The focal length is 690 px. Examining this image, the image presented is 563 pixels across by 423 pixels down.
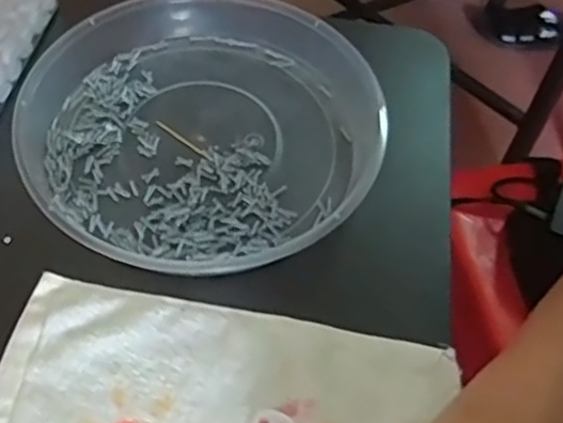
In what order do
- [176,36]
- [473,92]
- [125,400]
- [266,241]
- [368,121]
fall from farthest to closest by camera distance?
1. [473,92]
2. [176,36]
3. [368,121]
4. [266,241]
5. [125,400]

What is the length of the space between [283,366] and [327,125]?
0.178 m

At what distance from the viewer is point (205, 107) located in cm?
48.1

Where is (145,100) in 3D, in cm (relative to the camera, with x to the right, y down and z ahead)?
(-9.7, -7.9, 48.0)

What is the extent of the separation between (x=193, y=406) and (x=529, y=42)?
58.53 inches

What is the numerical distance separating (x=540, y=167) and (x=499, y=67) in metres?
0.824

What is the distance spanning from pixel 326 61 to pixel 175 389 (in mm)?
253

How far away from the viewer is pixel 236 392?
0.370 metres

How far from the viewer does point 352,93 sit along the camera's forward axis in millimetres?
479

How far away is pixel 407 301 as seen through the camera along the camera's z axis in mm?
510

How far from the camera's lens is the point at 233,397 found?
0.369m

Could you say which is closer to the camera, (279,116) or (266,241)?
(266,241)

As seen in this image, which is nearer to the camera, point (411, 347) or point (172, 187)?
point (411, 347)

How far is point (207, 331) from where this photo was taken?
38.7cm

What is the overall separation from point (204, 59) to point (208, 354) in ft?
0.762

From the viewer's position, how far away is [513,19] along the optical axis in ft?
5.375

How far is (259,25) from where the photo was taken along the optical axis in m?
0.514

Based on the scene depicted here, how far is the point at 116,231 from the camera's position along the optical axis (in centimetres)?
41.8

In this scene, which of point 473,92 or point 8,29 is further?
point 473,92

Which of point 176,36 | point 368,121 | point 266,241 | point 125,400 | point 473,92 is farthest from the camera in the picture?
point 473,92

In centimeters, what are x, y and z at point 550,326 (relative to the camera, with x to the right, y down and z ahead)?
(13.3, 5.5, 37.4)

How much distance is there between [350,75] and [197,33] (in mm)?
129

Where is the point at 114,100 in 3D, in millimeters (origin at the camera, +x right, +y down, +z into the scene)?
(-120, -79, 477)
